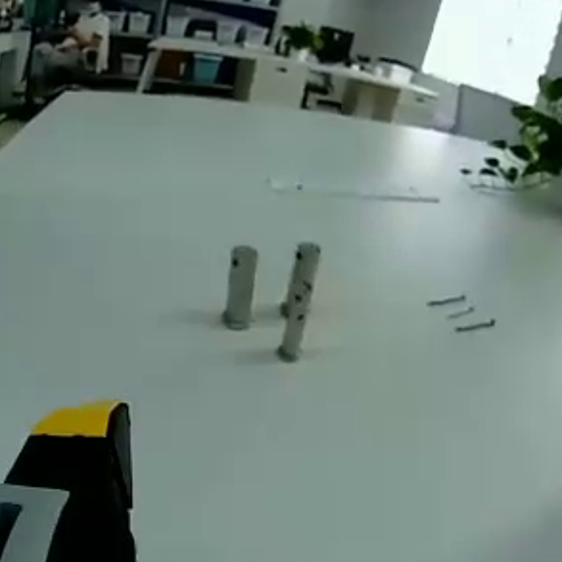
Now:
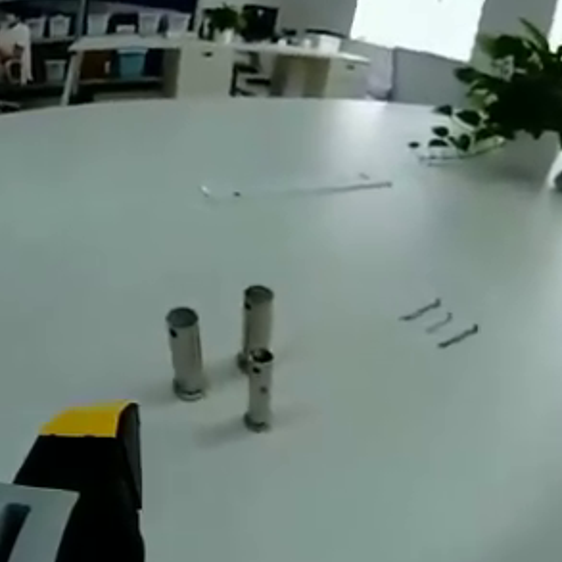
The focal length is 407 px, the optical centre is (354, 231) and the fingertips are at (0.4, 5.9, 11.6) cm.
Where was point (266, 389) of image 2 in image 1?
[301, 326]
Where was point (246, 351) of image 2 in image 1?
[290, 297]
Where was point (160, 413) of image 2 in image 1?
[205, 337]
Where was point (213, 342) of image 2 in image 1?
[262, 292]
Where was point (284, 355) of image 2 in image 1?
[319, 314]
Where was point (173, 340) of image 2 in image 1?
[233, 269]
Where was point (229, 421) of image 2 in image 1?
[264, 349]
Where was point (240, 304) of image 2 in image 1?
[291, 258]
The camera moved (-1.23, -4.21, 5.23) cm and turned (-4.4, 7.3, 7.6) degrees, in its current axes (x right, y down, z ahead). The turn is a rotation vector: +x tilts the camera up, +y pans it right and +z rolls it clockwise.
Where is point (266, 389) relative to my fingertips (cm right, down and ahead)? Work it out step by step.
Same point in image 1: (301, 326)
Lens distortion: too large to triangulate
Depth ≈ 21.2 cm
Right of the camera ≈ -5.0 cm
Down from the camera ≈ 8.9 cm
From the fingertips = (right, down, depth) − fingertips = (-5.0, 8.9, 21.2) − (0.4, 5.9, 11.6) = (-5.4, 3.0, 9.6) cm
If I closed now, would that point be between the fingertips? no
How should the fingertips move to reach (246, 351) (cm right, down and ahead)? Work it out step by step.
Same point in image 1: (290, 297)
Lens distortion: too large to triangulate
Depth ≈ 26.5 cm
Right of the camera ≈ -7.5 cm
Down from the camera ≈ 8.3 cm
From the fingertips = (right, down, depth) − fingertips = (-7.5, 8.3, 26.5) − (0.4, 5.9, 11.6) = (-7.9, 2.4, 14.9) cm
If I closed now, would that point be between the fingertips? no
